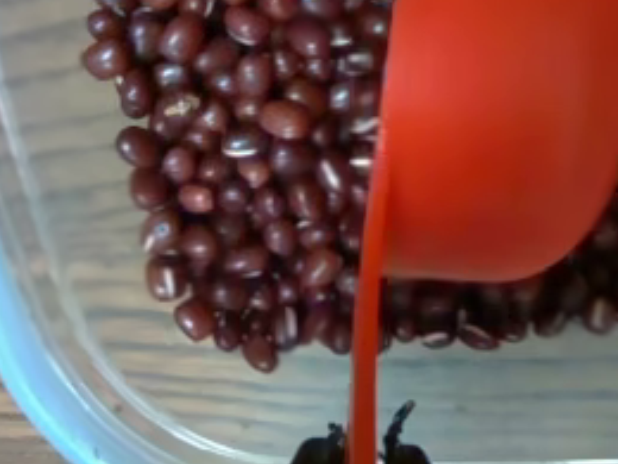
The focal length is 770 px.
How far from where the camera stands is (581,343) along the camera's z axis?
16.8 centimetres

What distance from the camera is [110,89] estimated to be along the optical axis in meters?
0.174

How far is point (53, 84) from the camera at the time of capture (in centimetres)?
17.7

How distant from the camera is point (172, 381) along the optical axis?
0.199 meters

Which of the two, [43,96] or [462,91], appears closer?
[462,91]

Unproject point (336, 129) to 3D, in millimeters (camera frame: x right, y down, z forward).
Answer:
(5, -16, 122)

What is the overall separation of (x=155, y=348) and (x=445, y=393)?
0.237 ft

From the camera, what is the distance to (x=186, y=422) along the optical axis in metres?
0.203

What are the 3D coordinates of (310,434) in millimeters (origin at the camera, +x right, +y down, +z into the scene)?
(1, 50, 195)

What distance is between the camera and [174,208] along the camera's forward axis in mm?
132

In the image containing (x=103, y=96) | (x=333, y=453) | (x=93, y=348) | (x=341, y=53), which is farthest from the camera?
(x=93, y=348)

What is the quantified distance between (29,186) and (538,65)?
13.5cm

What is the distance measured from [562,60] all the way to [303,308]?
62 millimetres

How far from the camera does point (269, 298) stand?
0.132 m

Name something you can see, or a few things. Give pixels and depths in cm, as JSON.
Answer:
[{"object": "red scoop", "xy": [519, 39], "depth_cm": 9.2}]

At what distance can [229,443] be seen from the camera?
0.202m

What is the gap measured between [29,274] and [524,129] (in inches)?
5.62

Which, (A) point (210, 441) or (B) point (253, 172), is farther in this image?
(A) point (210, 441)
